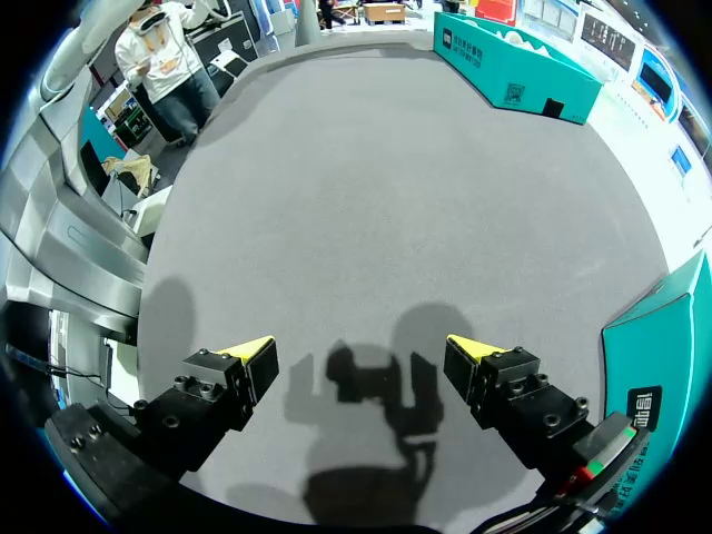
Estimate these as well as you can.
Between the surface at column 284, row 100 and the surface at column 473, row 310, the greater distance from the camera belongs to the surface at column 284, row 100.
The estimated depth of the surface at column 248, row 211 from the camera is 27.2 cm.
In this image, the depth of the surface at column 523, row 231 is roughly 22.0 cm.
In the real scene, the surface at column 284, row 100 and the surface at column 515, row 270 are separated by 49.6 cm, point to point.
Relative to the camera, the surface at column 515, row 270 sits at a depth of 20.4 cm.
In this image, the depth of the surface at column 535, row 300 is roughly 18.8 cm.
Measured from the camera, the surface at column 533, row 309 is 18.5 cm away.
